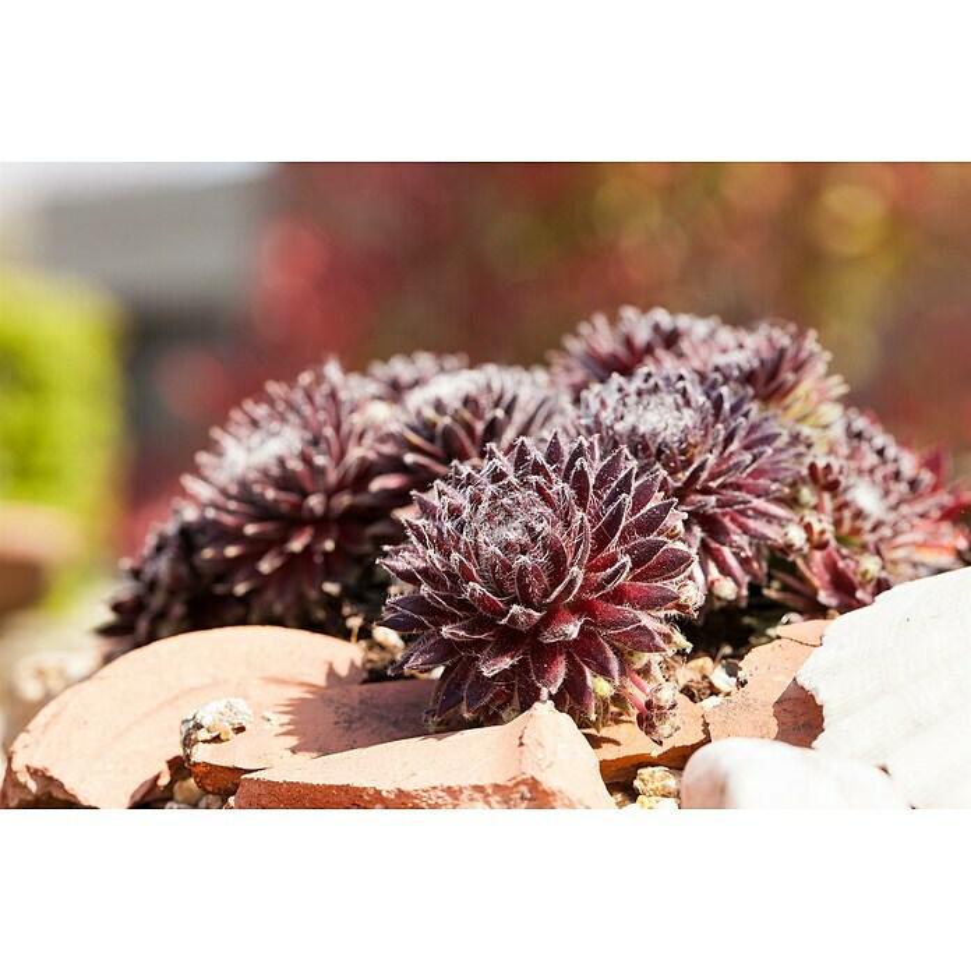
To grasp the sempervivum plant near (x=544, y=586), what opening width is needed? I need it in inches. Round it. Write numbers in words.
two inches
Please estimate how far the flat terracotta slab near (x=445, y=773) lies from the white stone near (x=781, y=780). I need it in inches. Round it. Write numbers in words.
two inches
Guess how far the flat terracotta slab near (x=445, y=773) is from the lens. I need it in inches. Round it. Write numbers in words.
twelve inches
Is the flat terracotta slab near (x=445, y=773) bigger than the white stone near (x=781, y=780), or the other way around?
the flat terracotta slab
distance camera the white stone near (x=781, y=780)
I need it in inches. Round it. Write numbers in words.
eleven inches
